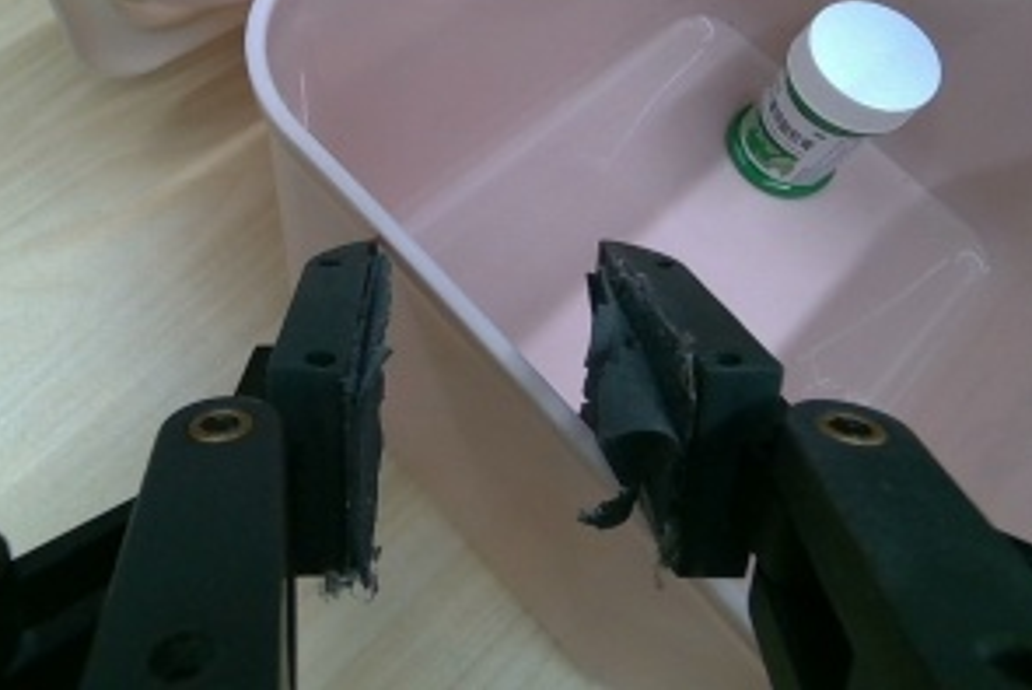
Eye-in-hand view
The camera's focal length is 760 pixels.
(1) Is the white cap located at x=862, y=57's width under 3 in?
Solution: yes
